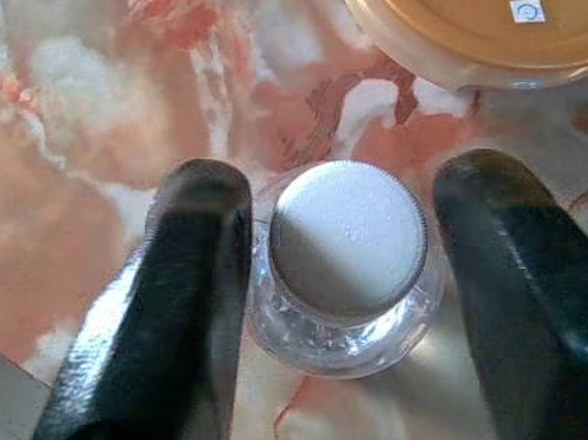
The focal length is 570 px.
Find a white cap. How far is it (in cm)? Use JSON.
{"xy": [349, 240], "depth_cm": 9.8}
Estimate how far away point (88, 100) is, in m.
0.25
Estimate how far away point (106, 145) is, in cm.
24.2
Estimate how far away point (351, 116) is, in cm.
24.3
